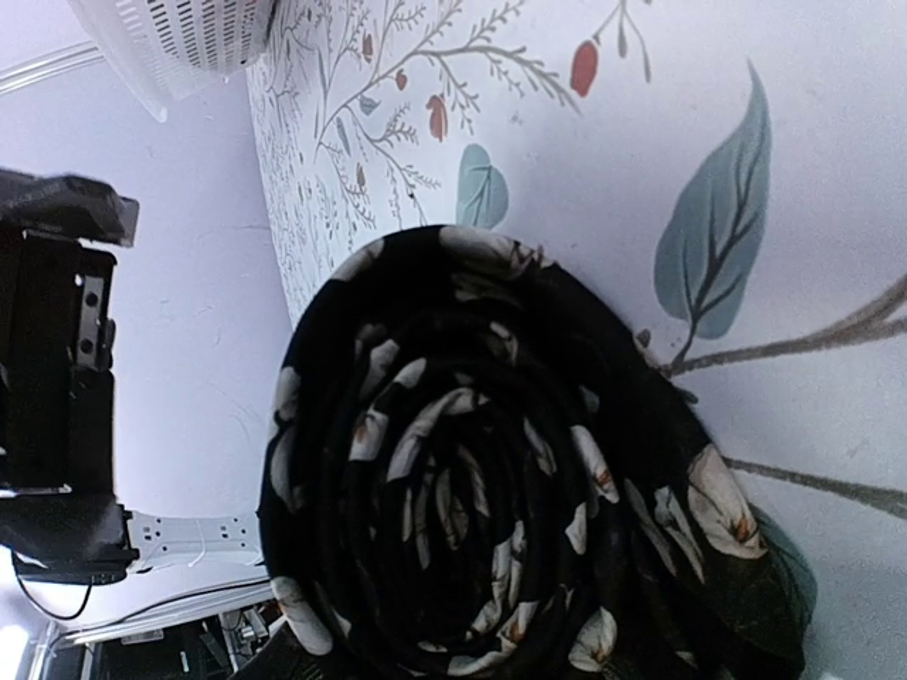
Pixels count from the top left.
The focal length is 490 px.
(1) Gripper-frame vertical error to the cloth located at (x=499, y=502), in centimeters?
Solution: Up by 2.9 centimeters.
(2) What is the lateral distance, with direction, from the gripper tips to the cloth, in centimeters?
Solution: Right by 0.6 centimeters.
